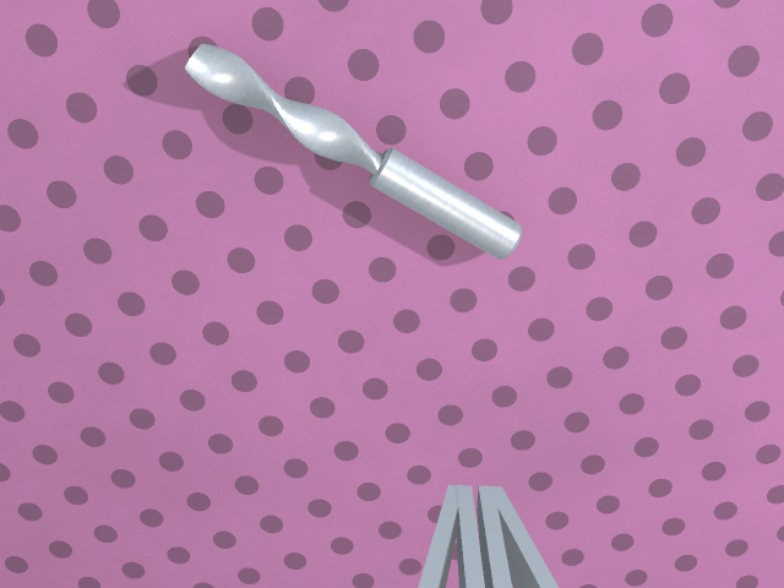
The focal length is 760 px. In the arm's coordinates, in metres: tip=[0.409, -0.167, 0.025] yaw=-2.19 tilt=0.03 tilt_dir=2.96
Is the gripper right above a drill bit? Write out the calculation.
Drill bit: pixel (352, 150)
Where the gripper would land: (446, 267)
Gap right in the picture: about -0.021 m
Gap up in the picture: about 0.030 m
Picture right, in the arm's axes = (cos(yaw), sin(yaw)) = (cos(-2.19), sin(-2.19)) = (-0.580, -0.814)
Picture up, in the arm's axes = (-sin(yaw), cos(yaw)) = (0.814, -0.580)
Move = gap right * picture right + gap up * picture up = -0.021 * (-0.580, -0.814) + 0.030 * (0.814, -0.580) = (0.037, 0.000) m
New position = tip + move = (0.409, -0.167) + (0.037, 0.000) = (0.446, -0.167) m
Length of the move = sqrt(0.037^2 + 0.000^2) = 0.037 m
Lined up (within 0.02 m)? 0.037 >= 0.02, so no
